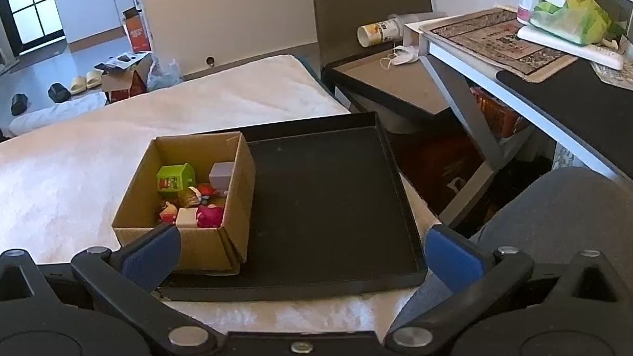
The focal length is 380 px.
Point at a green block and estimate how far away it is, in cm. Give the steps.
Location: (178, 177)
Edge pixels: (157, 181), (195, 176)
Apparent size = sqrt((195 - 157)**2 + (181 - 176)**2) = 38 px
Actual size ~ 6.1 cm
Depth = focal length * actual size / apparent size = 380 * 6.1 / 38 = 61.0 cm
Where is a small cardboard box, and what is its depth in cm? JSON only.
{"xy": [209, 250], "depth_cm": 43.6}
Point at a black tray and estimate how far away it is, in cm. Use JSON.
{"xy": [332, 216], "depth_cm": 54.7}
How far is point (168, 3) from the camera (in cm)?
166.0
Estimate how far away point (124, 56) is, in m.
1.818
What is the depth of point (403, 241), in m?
0.497
